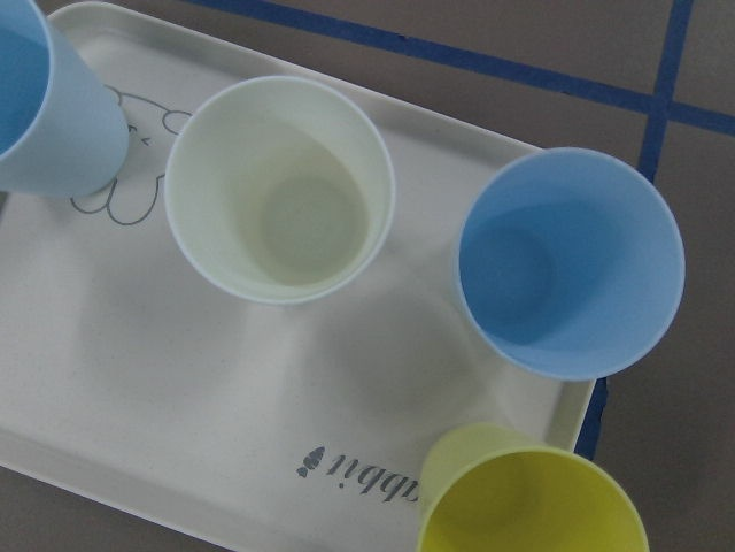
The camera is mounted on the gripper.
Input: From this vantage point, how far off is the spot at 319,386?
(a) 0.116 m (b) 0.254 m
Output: (b)
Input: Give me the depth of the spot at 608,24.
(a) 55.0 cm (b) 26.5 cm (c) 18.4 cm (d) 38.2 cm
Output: (b)
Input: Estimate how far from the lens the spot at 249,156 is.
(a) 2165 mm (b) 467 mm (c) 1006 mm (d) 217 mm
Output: (d)
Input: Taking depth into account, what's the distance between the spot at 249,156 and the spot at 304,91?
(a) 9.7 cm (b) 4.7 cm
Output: (b)
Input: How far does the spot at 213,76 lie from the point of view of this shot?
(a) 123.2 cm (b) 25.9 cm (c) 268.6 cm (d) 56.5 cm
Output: (b)
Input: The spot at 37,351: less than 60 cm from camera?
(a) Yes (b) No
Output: (a)
